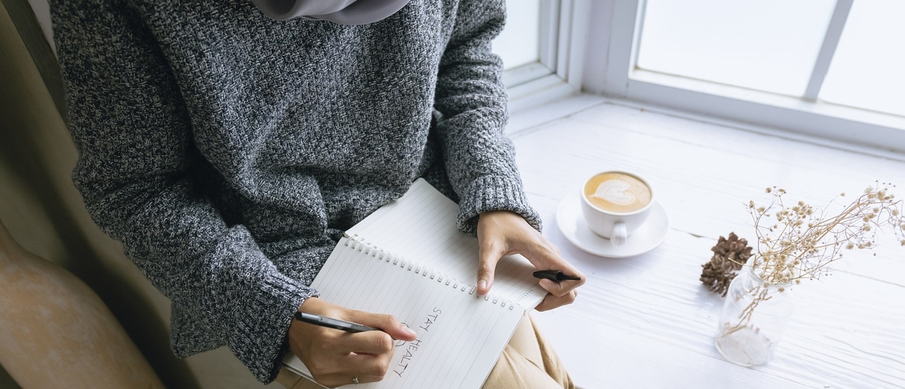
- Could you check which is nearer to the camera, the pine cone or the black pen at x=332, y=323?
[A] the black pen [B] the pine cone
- A
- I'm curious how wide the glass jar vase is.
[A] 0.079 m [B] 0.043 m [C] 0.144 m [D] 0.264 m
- A
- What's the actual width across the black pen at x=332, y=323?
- 0.009 m.
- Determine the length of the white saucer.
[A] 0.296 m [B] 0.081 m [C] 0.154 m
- C
